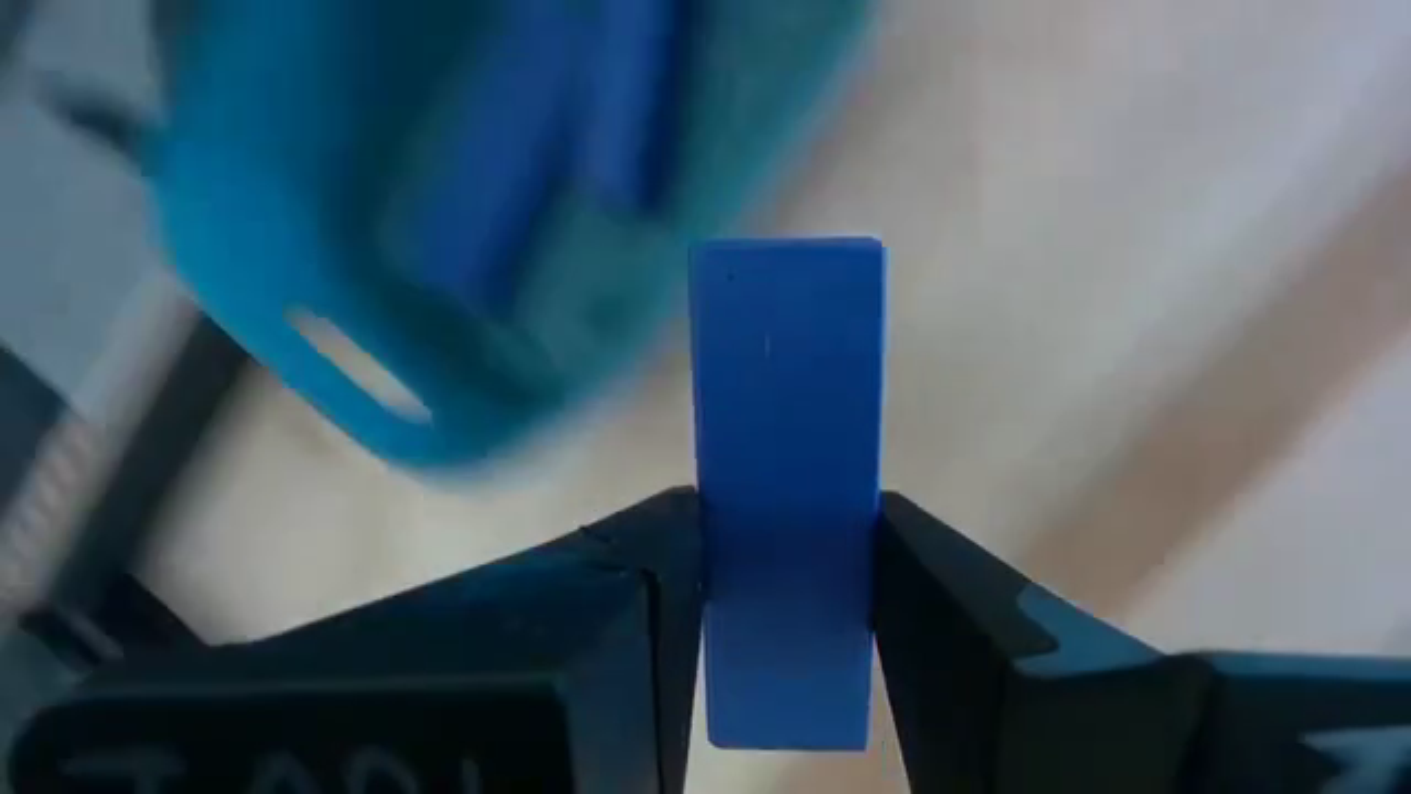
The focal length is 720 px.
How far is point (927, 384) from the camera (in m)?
0.18
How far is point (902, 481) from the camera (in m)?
0.18
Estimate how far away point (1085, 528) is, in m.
0.17
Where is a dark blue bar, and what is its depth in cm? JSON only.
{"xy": [788, 378], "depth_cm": 9.1}
